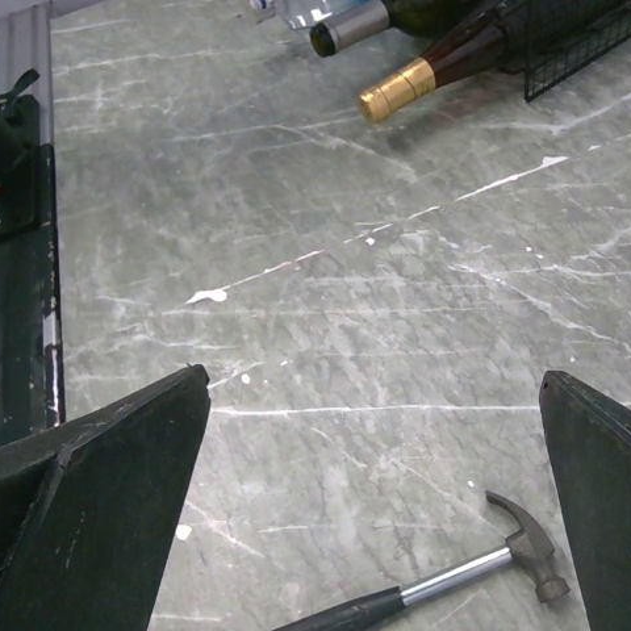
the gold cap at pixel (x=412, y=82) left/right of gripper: right
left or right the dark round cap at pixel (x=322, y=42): left
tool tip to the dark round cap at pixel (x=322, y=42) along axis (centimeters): 41.9
